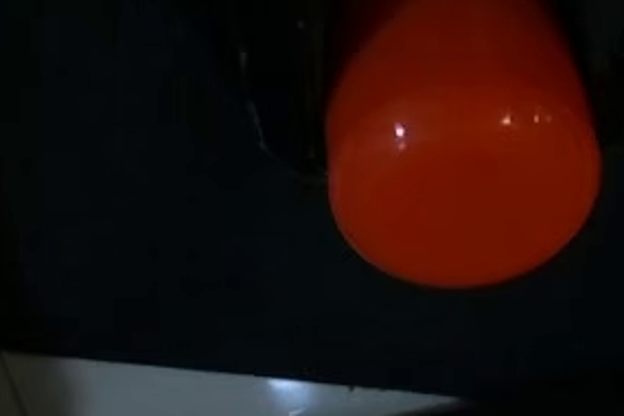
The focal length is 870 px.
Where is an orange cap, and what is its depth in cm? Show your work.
Pixel: (458, 121)
Endpoints: (337, 79), (574, 68)
Size in pixels = √((574 − 337)² + (79 − 68)²) = 237 px
Actual size ≈ 2.0 cm
Distance from the camera = focal length × actual size / size in pixels = 870 × 2.0 / 237 = 7.3 cm
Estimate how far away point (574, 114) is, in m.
0.072
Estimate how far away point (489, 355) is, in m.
0.706
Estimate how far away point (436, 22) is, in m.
0.076
